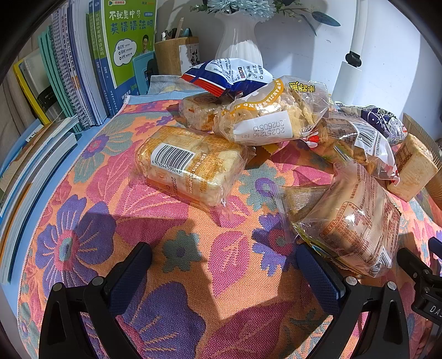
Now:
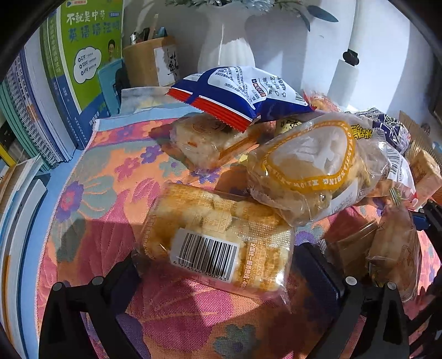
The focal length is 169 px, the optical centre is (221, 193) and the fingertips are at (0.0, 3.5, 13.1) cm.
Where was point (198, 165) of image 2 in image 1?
[194, 126]
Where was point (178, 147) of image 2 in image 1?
[183, 114]
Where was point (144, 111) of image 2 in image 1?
[166, 93]
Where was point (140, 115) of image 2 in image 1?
[162, 95]
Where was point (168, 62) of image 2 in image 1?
[190, 57]
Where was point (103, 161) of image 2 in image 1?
[127, 123]
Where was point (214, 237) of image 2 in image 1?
[180, 147]
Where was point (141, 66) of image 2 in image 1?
[168, 58]
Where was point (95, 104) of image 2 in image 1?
[128, 84]
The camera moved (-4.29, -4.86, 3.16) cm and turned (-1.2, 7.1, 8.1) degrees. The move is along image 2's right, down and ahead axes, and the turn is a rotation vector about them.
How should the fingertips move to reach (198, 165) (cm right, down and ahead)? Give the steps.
Same point in image 1: (194, 126)
Lens distortion: too large to triangulate
Depth by eye: about 13.8 cm
Right of the camera = (x - centre x) * depth / focal length = (198 - 221) * 13.8 / 169 = -1.9 cm
Down from the camera = (y - centre y) * depth / focal length = (165 - 193) * 13.8 / 169 = -2.3 cm
From the fingertips = (right, down, depth) - fingertips = (-1.9, -2.3, 13.8) - (0.0, 3.5, 13.1) = (-1.9, -5.8, 0.7) cm
Between the fingers? no
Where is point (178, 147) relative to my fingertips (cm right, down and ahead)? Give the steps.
Same point in image 1: (183, 114)
Lens distortion: too large to triangulate
Depth by eye: about 14.3 cm
Right of the camera: about -3.9 cm
Down from the camera: about -4.1 cm
From the fingertips = (right, down, depth) - fingertips = (-3.9, -4.1, 14.3) - (0.0, 3.5, 13.1) = (-3.9, -7.6, 1.2) cm
Between the fingers? no
